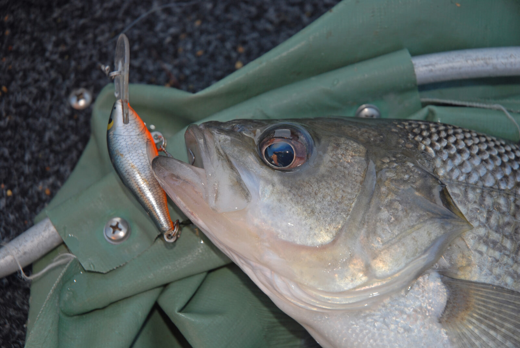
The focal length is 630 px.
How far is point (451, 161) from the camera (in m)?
0.235
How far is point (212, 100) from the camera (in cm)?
29.2
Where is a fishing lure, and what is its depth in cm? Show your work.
Position in the image: (136, 149)
Endpoints: (119, 37), (167, 241)
Size in pixels = √((167 − 119)² + (241 − 37)²) = 210 px
True size ≈ 8.2 cm
Depth = focal length × true size / size in pixels = 630 × 8.2 / 210 = 24.6 cm
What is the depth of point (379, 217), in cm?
22.0
